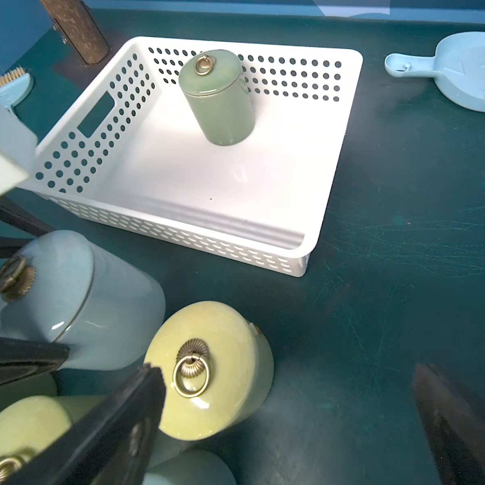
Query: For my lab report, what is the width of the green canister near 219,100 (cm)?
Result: Around 7 centimetres
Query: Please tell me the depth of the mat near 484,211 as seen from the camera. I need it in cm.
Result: Around 31 centimetres
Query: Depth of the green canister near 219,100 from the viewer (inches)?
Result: Around 13 inches
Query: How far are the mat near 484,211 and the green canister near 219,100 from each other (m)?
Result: Around 0.34 metres
